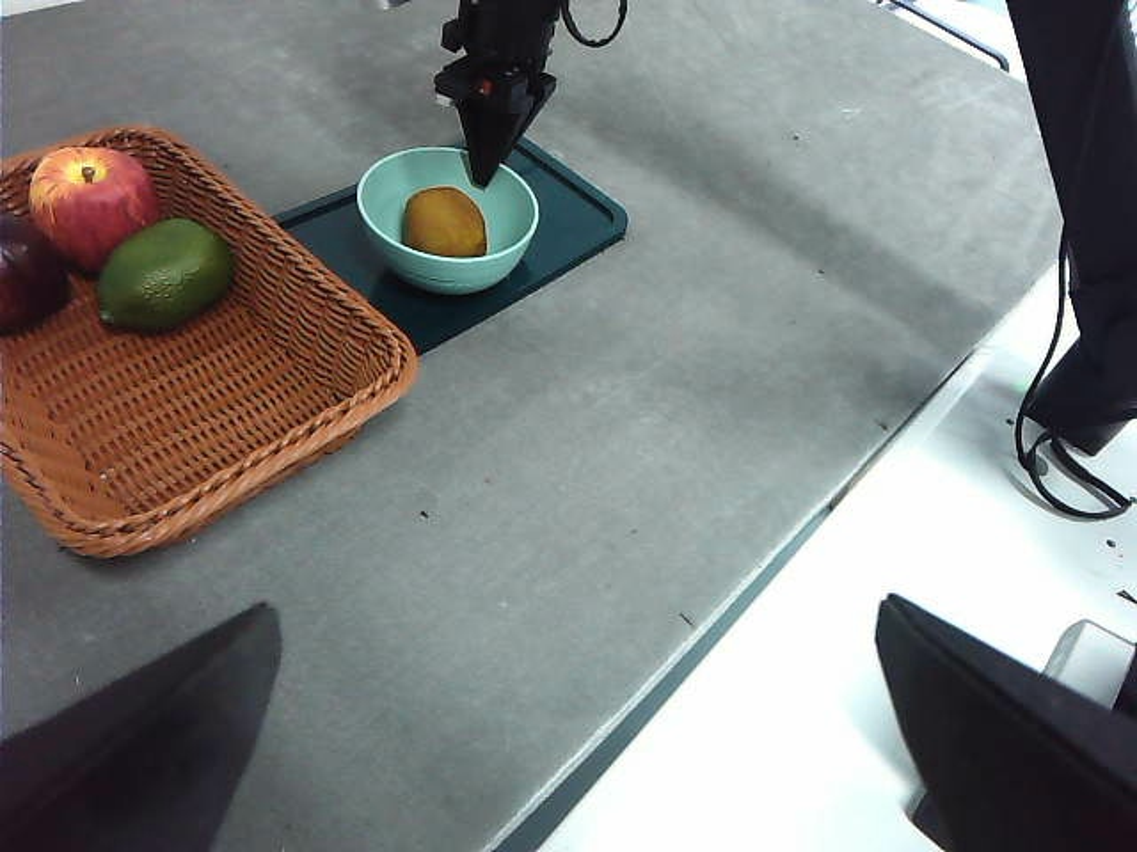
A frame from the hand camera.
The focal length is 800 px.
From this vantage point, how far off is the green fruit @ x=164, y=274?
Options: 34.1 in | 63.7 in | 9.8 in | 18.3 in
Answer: 18.3 in
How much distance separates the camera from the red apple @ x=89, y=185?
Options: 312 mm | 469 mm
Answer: 469 mm
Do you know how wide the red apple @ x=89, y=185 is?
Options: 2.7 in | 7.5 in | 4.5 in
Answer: 2.7 in
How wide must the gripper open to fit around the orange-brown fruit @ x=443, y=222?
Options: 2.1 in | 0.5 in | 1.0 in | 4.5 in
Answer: 2.1 in
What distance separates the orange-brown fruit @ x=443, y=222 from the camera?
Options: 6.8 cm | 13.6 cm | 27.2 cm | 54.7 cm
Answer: 54.7 cm
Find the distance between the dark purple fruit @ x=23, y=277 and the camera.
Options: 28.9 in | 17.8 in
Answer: 17.8 in
